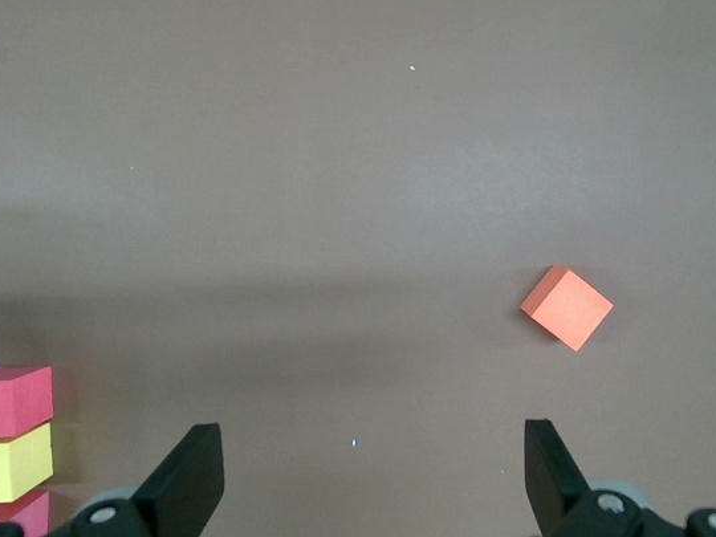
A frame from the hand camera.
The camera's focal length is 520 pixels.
Q: How far is the orange cube @ 566,308 from me, looking through this camera? A rough figure will do.
A: about 20 inches
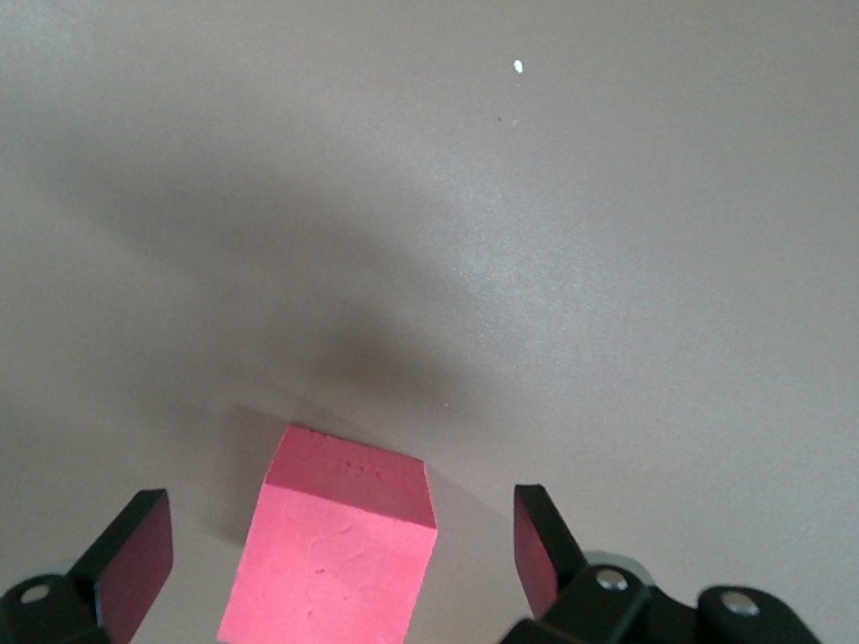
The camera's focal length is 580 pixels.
Q: How far is the pinkish-red cube @ 333,554 from me, looking through this camera? A rough figure will do.
A: about 8 inches
